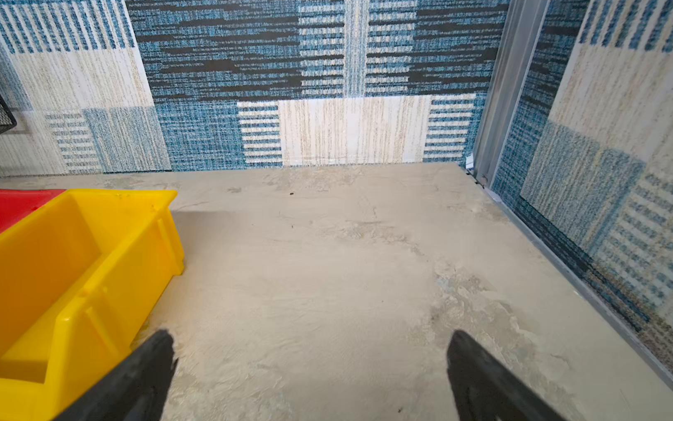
In terms of depth, which comes first from the camera: the spot at <464, 42> or the spot at <576, 259>?
the spot at <576, 259>

Estimate the distance between the camera and the spot at <191, 121>. Roughly is fine.
0.46 metres

If I'm looking through this camera, how far away is the spot at <250, 36>? Roughly is fine.
0.40 metres

